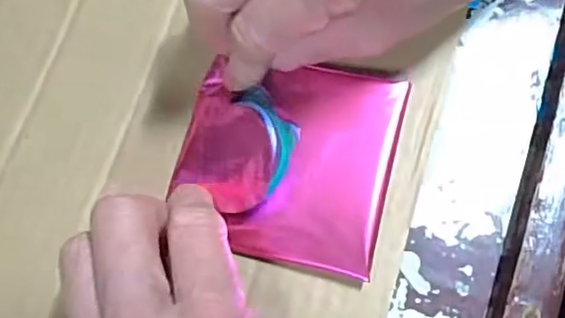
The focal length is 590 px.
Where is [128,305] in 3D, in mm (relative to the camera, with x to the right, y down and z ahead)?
(-46, 44, 176)

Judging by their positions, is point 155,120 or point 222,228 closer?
point 222,228

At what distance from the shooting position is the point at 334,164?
0.873 ft

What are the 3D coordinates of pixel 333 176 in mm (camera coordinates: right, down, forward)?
(23, 8, 265)

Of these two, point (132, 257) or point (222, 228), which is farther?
point (222, 228)

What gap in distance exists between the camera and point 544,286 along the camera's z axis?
238 millimetres

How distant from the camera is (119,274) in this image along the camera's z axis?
0.592ft

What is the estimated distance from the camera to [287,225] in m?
0.256

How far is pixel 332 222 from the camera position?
0.844ft

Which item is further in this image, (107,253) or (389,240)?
(389,240)

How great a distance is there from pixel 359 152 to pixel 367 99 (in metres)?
0.025

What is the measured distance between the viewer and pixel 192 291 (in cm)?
18.5

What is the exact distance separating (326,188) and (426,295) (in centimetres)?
6.3

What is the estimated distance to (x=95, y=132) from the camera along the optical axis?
272mm

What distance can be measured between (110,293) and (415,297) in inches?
5.24

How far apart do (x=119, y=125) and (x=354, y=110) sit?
0.356ft

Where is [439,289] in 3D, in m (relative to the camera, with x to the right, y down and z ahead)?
(0.067, 0.056, 0.253)

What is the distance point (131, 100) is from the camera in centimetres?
27.5

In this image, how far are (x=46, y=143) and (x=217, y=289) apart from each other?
0.129m

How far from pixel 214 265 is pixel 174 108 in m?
0.103

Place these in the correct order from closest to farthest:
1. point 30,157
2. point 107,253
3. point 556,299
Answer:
point 107,253, point 556,299, point 30,157

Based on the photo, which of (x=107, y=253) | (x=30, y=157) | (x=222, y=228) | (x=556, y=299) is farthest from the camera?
(x=30, y=157)

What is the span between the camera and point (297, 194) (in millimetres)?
263
